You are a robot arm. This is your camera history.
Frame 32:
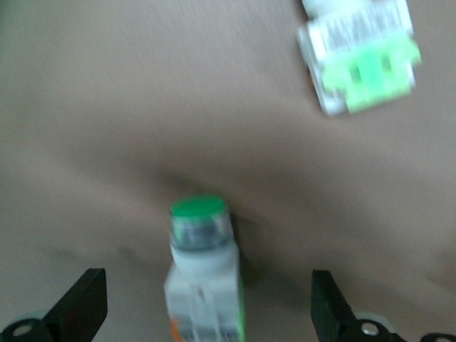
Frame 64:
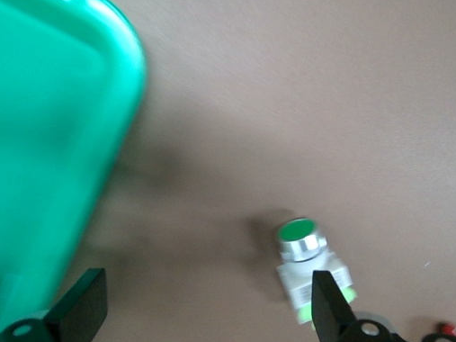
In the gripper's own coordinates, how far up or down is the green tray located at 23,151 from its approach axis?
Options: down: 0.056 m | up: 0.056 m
up: 0.056 m
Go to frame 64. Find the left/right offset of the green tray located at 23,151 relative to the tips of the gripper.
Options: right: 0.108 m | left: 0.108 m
left: 0.108 m
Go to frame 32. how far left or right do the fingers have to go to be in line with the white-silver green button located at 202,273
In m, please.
left: 0.002 m
